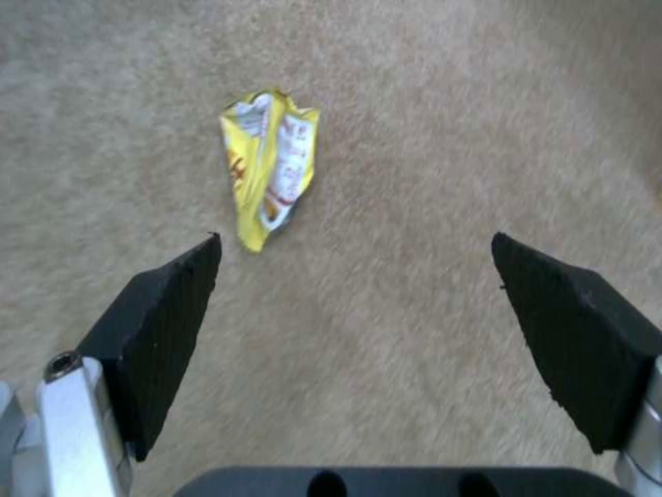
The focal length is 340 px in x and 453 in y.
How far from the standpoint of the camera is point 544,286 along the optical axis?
96 mm
